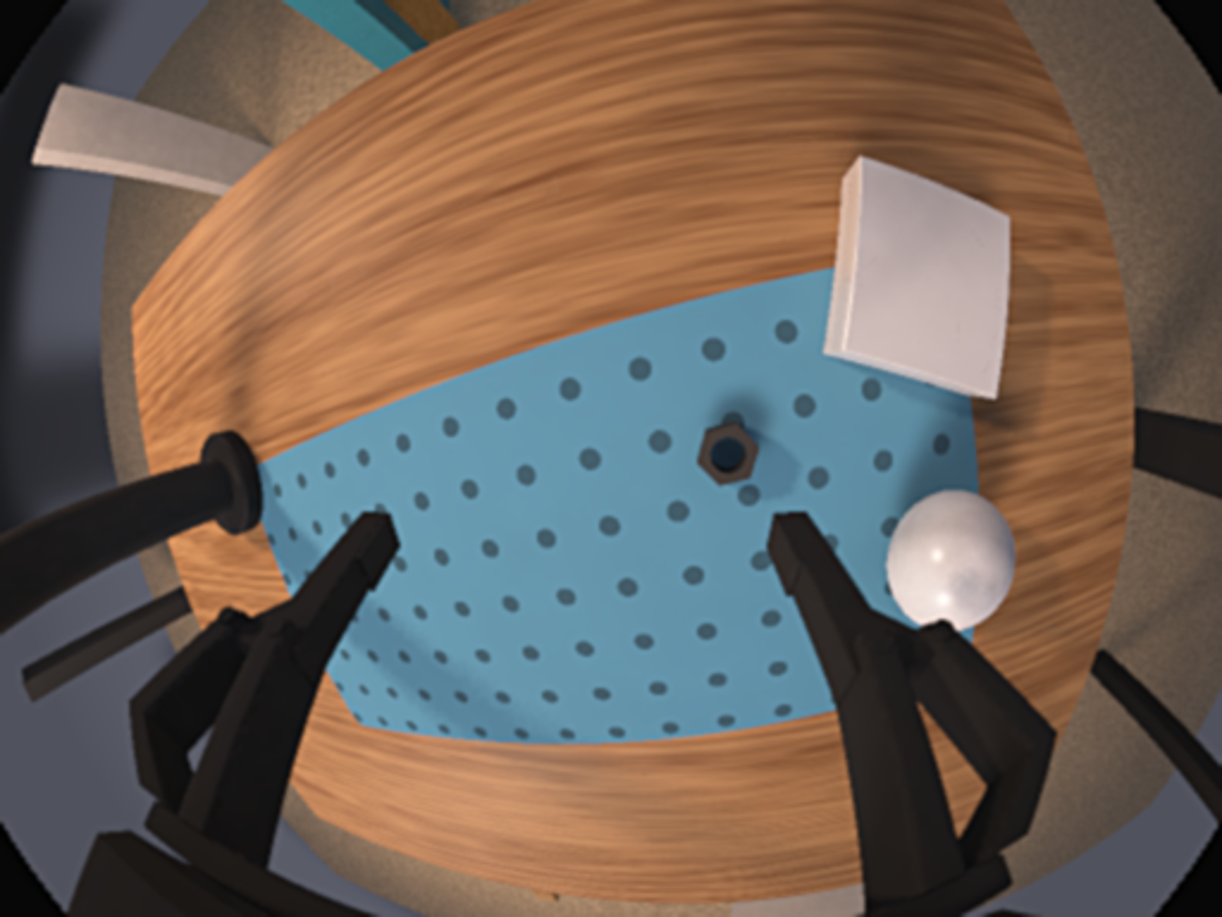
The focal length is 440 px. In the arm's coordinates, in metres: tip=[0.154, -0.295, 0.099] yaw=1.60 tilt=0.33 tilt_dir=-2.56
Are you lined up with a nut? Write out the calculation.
Nut: at (726, 474)
Going straight down, the gripper lands at: (639, 449)
Gap right in the image ≈ 0.042 m
Gap up in the image ≈ -0.007 m
Image right, in the arm's axes = (cos(yaw), sin(yaw)) = (cos(1.60), sin(1.60)) = (-0.029, 1.000)
Image up, in the arm's axes = (-sin(yaw), cos(yaw)) = (-1.000, -0.029)
Move = gap right × image right + gap up × image up = 0.042 × (-0.029, 1.000) + (-0.007) × (-1.000, -0.029) = (0.006, 0.042) m
Goal = tip + move = (0.154, -0.295) + (0.006, 0.042) = (0.160, -0.253) m
Length of the move = √(0.006² + 0.042²) = 0.042 m
Lined up (within 0.02 m)? 0.042 ≥ 0.02, so no
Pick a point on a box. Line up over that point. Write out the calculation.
Box: at (920, 280)
Going straight down, the gripper lands at: (639, 449)
Gap right in the image ≈ 0.126 m
Gap up in the image ≈ 0.082 m
Image right, in the arm's axes = (cos(yaw), sin(yaw)) = (cos(1.60), sin(1.60)) = (-0.029, 1.000)
Image up, in the arm's axes = (-sin(yaw), cos(yaw)) = (-1.000, -0.029)
Move = gap right × image right + gap up × image up = 0.126 × (-0.029, 1.000) + 0.082 × (-1.000, -0.029) = (-0.086, 0.124) m
Goal = tip + move = (0.154, -0.295) + (-0.086, 0.124) = (0.068, -0.171) m
Length of the move = √((-0.086)² + 0.124²) = 0.151 m
Lined up before the move (within 0.02 m)? 0.151 ≥ 0.02, so no
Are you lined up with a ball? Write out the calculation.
Ball: at (951, 559)
Going straight down, the gripper lands at: (639, 449)
Gap right in the image ≈ 0.137 m
Gap up in the image ≈ -0.031 m
Image right, in the arm's axes = (cos(yaw), sin(yaw)) = (cos(1.60), sin(1.60)) = (-0.029, 1.000)
Image up, in the arm's axes = (-sin(yaw), cos(yaw)) = (-1.000, -0.029)
Move = gap right × image right + gap up × image up = 0.137 × (-0.029, 1.000) + (-0.031) × (-1.000, -0.029) = (0.027, 0.138) m
Goal = tip + move = (0.154, -0.295) + (0.027, 0.138) = (0.181, -0.157) m
Length of the move = √(0.027² + 0.138²) = 0.141 m
Lined up (within 0.02 m)? 0.141 ≥ 0.02, so no
